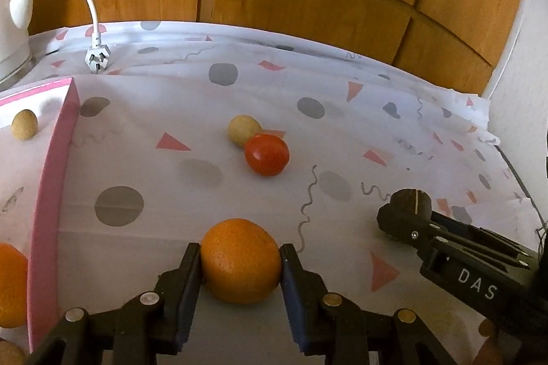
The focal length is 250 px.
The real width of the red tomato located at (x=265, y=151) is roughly 3 cm.
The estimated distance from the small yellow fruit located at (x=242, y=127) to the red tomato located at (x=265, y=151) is 3 cm.
